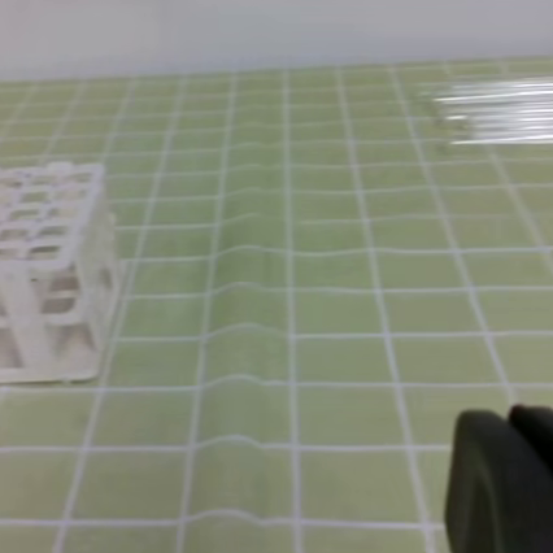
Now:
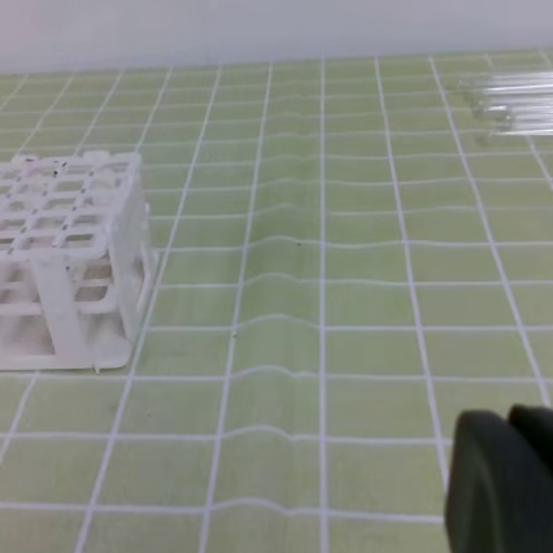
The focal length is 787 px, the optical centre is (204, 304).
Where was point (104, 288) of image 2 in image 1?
[71, 300]
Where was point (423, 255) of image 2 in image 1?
[389, 262]
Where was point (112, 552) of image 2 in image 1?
out of view
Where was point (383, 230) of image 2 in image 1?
[349, 238]
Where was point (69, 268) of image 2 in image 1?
[35, 279]
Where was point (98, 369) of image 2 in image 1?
[67, 381]
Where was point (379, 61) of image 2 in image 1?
[341, 71]
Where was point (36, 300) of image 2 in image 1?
[3, 313]
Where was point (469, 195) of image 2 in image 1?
[432, 203]
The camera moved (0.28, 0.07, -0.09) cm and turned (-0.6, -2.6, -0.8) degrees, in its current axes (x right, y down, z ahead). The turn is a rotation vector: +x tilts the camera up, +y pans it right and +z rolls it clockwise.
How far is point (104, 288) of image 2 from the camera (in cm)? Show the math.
In image 1: (71, 300)
Lens distortion: small
Without the rotation = (71, 300) rotated by (0.6, 2.6, 0.8) degrees = (108, 290)
Parallax in x = 108 - 104 = 4 px, too small to triangulate
Estimated depth ≈ 37.6 cm
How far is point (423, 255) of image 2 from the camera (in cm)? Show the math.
In image 1: (389, 262)
Lens distortion: small
Without the rotation = (389, 262) rotated by (0.6, 2.6, 0.8) degrees = (428, 256)
Parallax in x = 428 - 423 = 5 px, too small to triangulate
Estimated depth ≈ 44.5 cm
